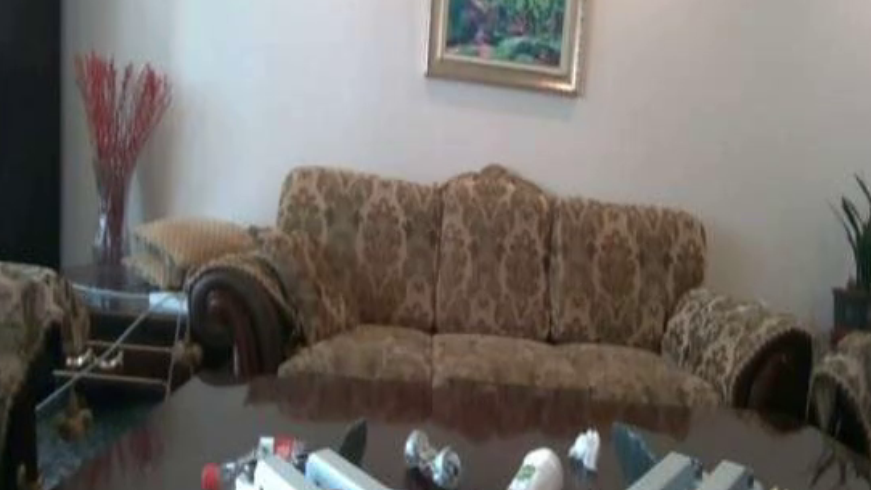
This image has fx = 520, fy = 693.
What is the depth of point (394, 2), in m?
2.767
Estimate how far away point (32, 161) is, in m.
2.489
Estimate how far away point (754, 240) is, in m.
2.971
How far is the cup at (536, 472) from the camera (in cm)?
90.7
